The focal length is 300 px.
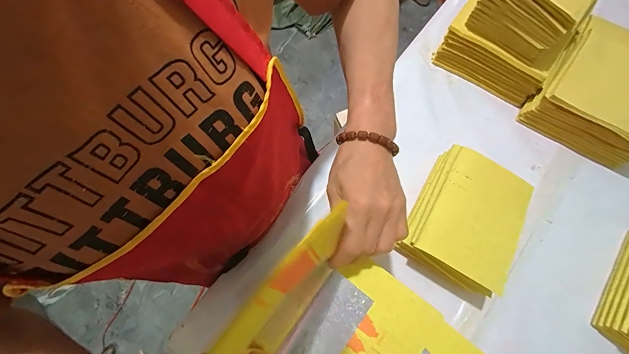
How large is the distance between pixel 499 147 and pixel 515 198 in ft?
0.45

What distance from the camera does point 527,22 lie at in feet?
1.31

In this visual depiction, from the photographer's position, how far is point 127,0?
13.6cm

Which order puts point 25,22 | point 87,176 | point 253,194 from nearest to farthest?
1. point 25,22
2. point 87,176
3. point 253,194

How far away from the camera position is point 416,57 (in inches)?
20.55

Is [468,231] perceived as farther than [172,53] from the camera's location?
Yes

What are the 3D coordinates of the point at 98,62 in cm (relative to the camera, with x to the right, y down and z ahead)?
(-10.1, -5.3, 13.9)

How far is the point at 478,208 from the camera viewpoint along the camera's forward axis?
0.38 m

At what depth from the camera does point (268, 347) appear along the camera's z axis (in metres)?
0.25

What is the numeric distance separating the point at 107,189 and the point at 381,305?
246mm

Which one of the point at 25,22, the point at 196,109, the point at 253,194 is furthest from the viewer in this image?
the point at 253,194

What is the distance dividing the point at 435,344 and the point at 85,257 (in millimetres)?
290

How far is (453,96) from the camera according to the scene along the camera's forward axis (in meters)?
0.51

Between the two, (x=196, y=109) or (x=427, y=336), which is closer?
(x=196, y=109)

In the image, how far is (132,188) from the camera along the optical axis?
179mm

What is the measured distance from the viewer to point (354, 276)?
11.52 inches

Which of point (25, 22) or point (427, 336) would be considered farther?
point (427, 336)

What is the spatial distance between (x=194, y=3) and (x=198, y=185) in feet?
0.36

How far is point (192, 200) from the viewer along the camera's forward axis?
21.0 centimetres

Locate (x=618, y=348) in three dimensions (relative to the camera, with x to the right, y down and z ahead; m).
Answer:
(0.404, 0.228, 0.393)

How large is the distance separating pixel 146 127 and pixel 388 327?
26.2 cm

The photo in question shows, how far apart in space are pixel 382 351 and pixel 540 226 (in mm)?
375

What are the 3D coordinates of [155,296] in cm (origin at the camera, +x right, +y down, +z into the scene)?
(-69.9, 52.4, 130.6)
